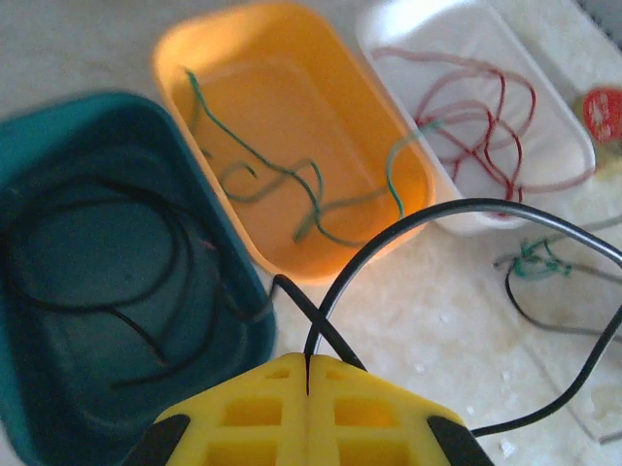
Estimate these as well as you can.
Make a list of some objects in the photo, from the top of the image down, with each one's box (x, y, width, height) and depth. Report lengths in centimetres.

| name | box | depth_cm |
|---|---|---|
| white plastic tray | [357, 0, 238, 235] | 37.1 |
| orange plastic tray | [154, 3, 280, 280] | 38.5 |
| red wire | [372, 47, 221, 155] | 40.9 |
| dark green plastic tray | [0, 93, 275, 373] | 25.2 |
| green wire | [494, 215, 128, 66] | 37.5 |

